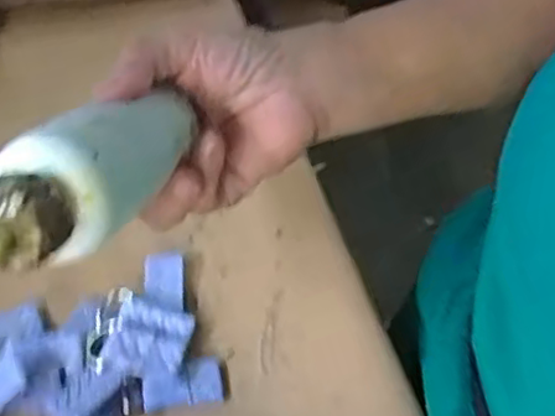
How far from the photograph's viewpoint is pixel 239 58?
1.020ft

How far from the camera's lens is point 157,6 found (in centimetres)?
52.6

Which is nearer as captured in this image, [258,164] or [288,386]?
[258,164]

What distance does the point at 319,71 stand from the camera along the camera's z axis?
323 mm

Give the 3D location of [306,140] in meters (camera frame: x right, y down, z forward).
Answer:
(0.012, -0.029, 0.326)

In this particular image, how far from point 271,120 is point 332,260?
0.121 m

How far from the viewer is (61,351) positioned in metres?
0.365

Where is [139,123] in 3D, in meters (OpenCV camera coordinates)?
(-0.051, -0.031, 0.277)

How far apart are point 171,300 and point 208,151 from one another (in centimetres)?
10.9

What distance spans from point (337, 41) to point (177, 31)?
0.226m

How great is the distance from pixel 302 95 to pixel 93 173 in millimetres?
113

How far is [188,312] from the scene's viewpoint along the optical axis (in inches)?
15.26

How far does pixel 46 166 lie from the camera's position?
235 mm

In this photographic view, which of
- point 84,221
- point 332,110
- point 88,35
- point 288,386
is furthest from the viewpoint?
point 88,35

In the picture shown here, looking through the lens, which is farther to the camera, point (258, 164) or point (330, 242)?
point (330, 242)

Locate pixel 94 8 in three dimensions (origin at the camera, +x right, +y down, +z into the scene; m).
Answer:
(-0.125, -0.137, 0.508)

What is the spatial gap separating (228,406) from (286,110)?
14.5cm

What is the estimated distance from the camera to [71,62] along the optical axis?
0.497 metres

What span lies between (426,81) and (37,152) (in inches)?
7.27

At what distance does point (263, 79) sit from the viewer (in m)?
0.316

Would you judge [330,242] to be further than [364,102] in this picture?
Yes

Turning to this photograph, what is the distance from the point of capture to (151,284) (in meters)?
0.386

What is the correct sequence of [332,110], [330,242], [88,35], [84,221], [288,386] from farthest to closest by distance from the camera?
[88,35], [330,242], [288,386], [332,110], [84,221]
